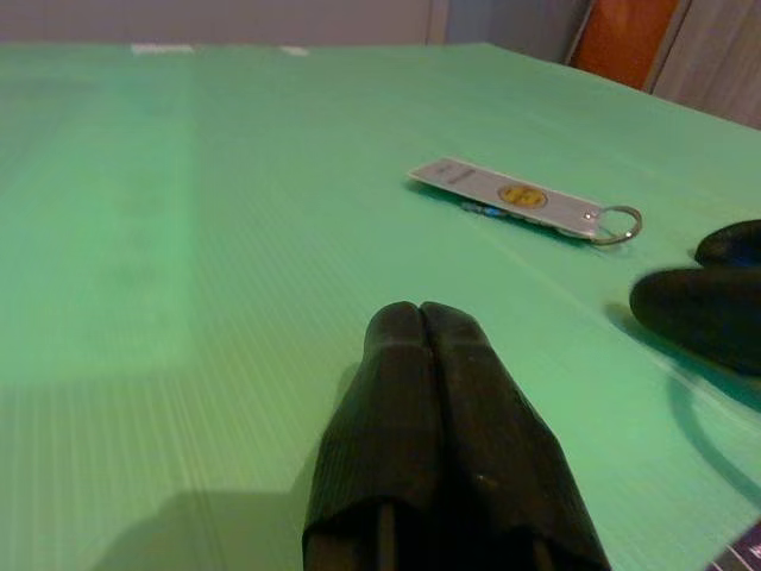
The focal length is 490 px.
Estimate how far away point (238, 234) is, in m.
0.18
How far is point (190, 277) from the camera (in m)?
0.16
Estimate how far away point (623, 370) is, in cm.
14.6
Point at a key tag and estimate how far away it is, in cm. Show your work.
Location: (492, 193)
Opposite edges: (411, 171), (638, 232)
Size in pixels = √((638 − 411)² + (232 − 171)²) = 235 px
Real size ≈ 10.6 cm
Distance = focal length × real size / size in pixels = 490 × 10.6 / 235 = 22.1 cm
